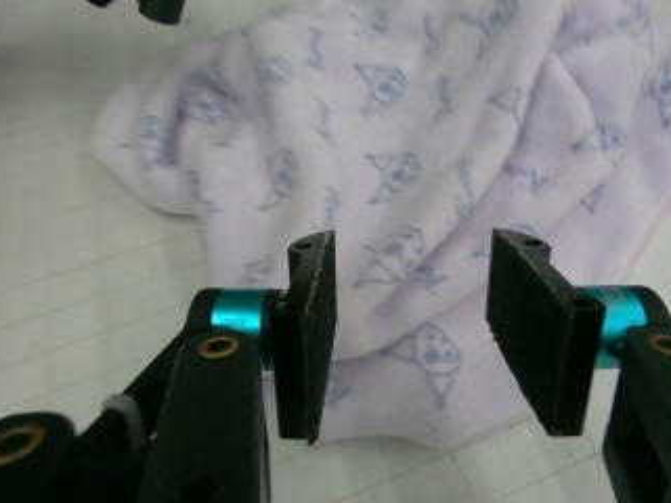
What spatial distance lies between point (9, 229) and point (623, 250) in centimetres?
28.9

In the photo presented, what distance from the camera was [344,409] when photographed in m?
0.17

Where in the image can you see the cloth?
(426, 135)

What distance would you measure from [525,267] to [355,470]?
0.337 ft

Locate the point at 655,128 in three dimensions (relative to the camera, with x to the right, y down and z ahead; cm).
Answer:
(16.2, -6.2, 21.8)

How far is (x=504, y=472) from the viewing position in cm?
14.8

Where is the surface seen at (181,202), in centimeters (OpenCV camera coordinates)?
(-7.5, -2.4, 22.8)

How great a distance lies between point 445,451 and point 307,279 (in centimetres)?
10.3

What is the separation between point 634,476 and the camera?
6.5 centimetres

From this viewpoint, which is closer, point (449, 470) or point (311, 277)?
point (311, 277)

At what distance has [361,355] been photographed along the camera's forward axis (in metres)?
0.17

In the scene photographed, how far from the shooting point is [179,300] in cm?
20.1

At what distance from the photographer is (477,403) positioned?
0.527ft

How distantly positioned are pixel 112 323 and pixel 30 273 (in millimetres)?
55

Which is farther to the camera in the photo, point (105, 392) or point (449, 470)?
point (105, 392)

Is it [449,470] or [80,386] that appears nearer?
[449,470]

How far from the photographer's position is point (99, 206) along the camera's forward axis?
0.779 feet

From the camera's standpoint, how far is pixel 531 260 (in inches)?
3.39
